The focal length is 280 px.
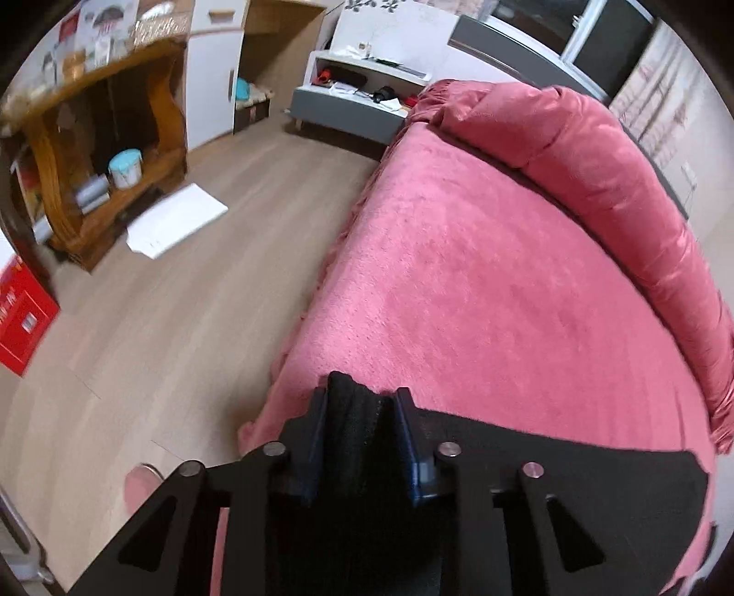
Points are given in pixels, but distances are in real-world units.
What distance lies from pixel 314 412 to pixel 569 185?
1.325 ft

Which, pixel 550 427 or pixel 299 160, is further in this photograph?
pixel 299 160

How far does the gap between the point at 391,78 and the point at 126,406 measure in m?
1.56

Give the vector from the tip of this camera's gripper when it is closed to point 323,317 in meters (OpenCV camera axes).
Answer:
(-0.020, -0.036, 0.022)

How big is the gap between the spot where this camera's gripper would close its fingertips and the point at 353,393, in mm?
13

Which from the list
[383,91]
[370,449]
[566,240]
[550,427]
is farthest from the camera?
[383,91]

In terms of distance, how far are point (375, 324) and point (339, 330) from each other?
0.02 m

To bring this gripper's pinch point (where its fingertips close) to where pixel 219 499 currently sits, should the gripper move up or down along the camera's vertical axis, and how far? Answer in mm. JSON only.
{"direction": "down", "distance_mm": 18}

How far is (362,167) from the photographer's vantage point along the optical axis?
1.09 m

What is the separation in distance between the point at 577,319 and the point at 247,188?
99.8cm

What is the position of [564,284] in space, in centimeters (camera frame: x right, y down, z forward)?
(18.4, -3.2, 20.5)

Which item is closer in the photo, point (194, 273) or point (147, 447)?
point (147, 447)

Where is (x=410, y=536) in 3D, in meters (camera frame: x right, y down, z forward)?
(0.019, 0.082, 0.082)

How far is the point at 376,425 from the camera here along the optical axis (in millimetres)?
112

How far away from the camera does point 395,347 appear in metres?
0.14

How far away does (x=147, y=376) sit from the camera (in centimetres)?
48.1

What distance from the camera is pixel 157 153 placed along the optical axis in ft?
2.07

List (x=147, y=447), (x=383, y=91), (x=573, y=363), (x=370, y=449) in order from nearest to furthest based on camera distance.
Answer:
1. (x=370, y=449)
2. (x=573, y=363)
3. (x=147, y=447)
4. (x=383, y=91)

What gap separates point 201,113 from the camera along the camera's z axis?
70.4 cm

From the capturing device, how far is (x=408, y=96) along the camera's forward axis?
1.01 meters

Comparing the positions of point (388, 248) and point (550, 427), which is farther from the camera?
point (388, 248)

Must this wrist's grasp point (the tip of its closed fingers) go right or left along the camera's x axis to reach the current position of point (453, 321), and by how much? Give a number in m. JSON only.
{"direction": "right", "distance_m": 0.053}

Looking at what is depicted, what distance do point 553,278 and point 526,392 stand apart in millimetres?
126

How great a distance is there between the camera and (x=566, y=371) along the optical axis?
0.507ft

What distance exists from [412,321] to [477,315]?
4.5 centimetres

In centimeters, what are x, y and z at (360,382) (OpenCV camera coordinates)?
(0.0, 2.9, 12.9)

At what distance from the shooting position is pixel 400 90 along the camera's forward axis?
3.262ft
